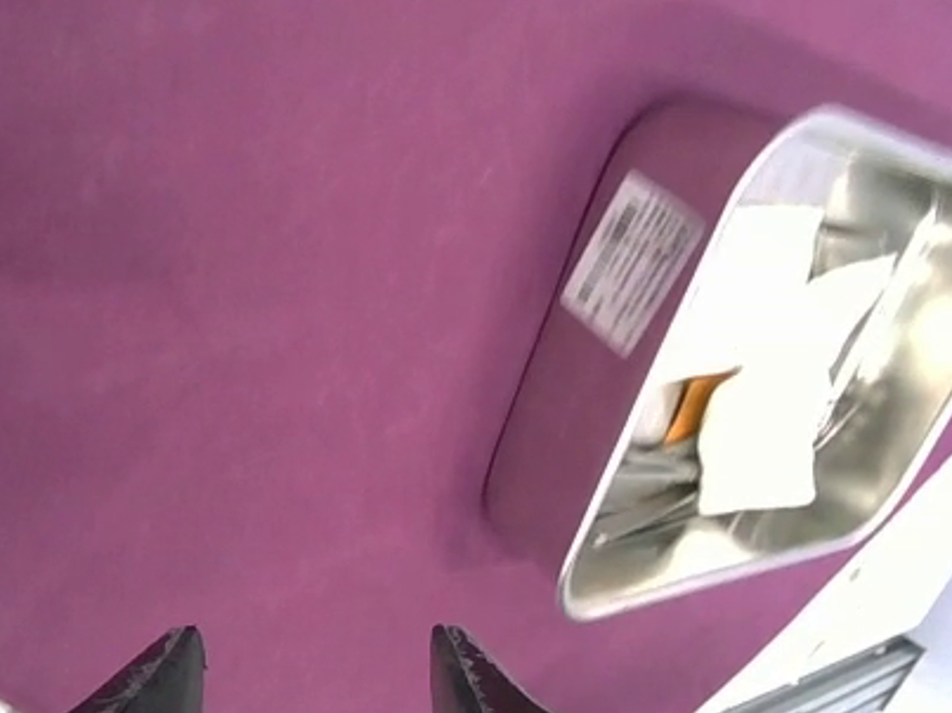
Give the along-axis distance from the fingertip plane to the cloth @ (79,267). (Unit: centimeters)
Around 7.2 cm to go.

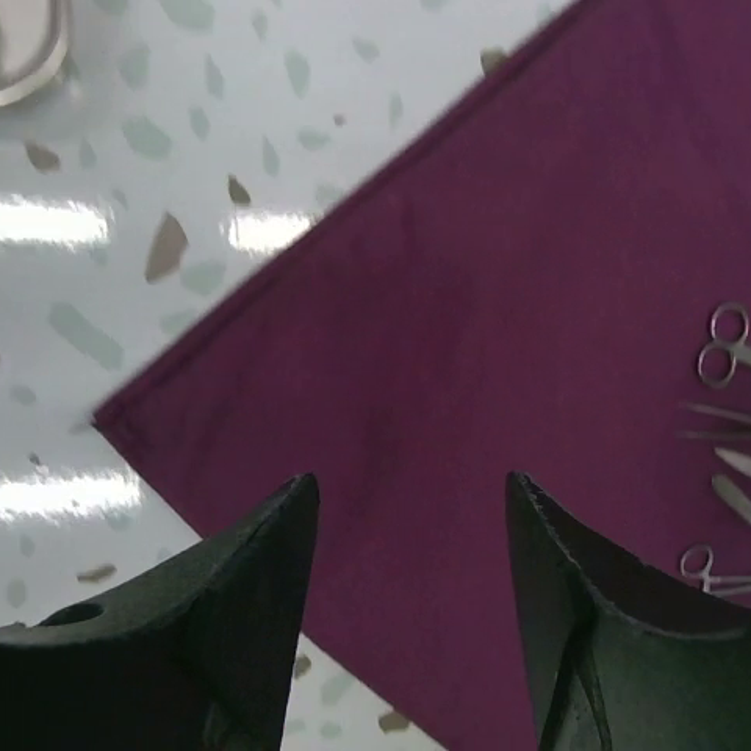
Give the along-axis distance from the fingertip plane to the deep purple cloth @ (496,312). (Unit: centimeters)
Around 13.8 cm to go.

